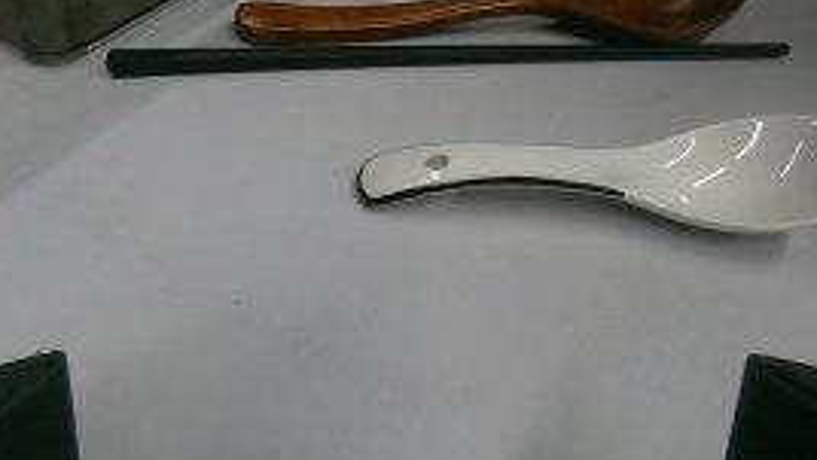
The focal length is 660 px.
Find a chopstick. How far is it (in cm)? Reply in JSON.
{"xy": [132, 62], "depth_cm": 19.4}
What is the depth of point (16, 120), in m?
0.181
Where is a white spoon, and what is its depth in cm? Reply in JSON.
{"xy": [760, 172], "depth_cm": 18.1}
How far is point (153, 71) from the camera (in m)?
0.198
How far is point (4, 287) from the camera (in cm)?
14.9
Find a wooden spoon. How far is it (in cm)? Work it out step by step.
Pixel: (666, 4)
Endpoints: (242, 4), (742, 4)
Span in pixels = 742 − 242 = 500 px
True span ≈ 17.2 cm
Distance from the camera = focal length × true span ÷ span in pixels = 660 × 17.2 ÷ 500 = 22.7 cm
